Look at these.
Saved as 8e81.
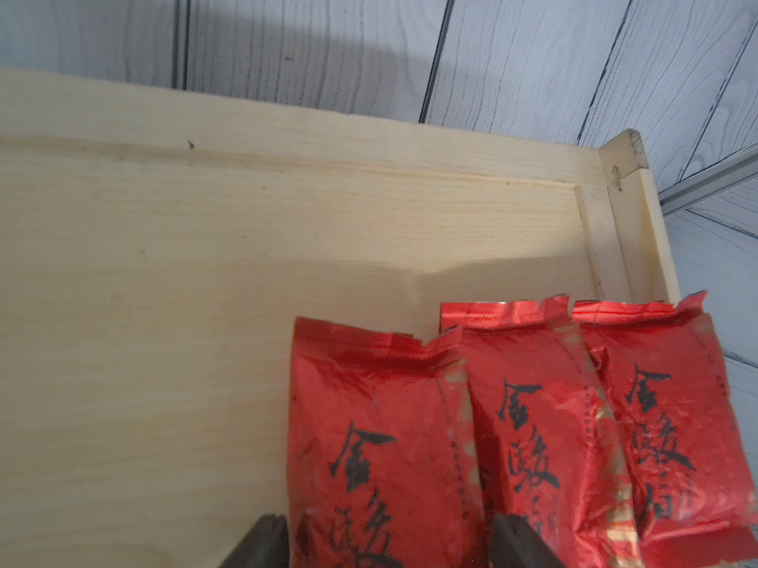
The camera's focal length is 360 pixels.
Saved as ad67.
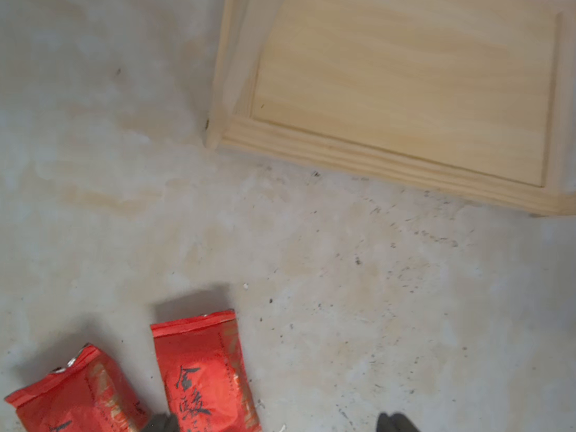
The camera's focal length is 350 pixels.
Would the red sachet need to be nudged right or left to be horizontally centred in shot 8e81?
left

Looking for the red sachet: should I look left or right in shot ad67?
left

